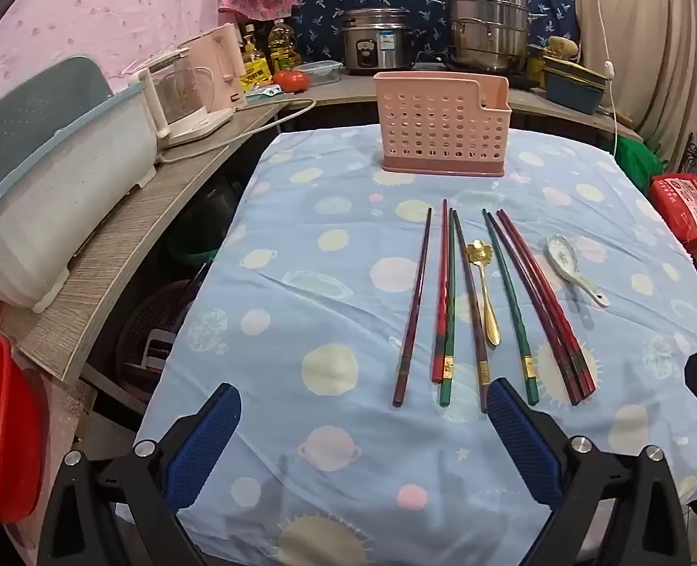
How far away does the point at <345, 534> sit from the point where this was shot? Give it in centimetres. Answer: 14.4 centimetres.
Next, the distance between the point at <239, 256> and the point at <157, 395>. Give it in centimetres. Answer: 18.2 centimetres.
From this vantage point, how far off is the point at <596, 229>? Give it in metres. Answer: 0.288 metres.
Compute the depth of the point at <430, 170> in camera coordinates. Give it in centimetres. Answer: 40.6 centimetres.
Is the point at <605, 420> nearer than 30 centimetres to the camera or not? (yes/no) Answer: Yes.
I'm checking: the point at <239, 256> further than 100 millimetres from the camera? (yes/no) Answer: Yes.
